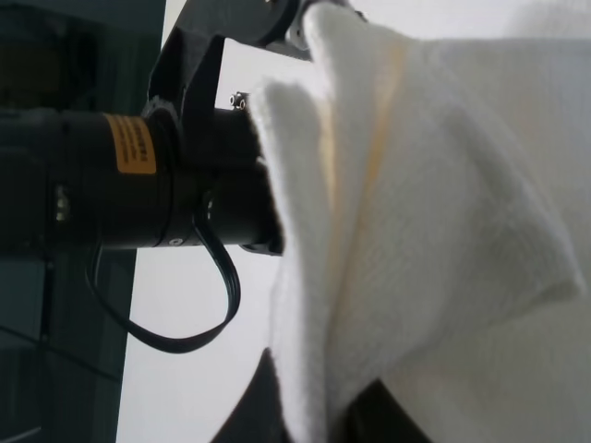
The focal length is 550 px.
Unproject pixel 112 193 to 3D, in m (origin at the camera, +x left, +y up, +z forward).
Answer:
(0.060, 0.011, 0.185)

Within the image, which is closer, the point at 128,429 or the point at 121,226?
the point at 121,226

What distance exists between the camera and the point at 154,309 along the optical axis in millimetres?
582

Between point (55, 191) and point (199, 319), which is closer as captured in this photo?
point (55, 191)

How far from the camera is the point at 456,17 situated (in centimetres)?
28.5

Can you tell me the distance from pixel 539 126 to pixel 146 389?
1.653 feet

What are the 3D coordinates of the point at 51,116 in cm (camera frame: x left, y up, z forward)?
(7.9, 3.6, 18.4)

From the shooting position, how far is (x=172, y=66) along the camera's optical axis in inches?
8.20

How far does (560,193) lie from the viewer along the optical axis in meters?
0.211

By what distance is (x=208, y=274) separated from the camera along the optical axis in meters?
0.492

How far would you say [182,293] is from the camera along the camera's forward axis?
0.531 meters

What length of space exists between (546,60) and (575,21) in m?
0.023

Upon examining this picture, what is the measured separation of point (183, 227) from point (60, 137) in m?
0.052

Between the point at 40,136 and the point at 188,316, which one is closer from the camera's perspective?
the point at 40,136

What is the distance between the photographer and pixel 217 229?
0.699 ft

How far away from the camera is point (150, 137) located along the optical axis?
199 millimetres
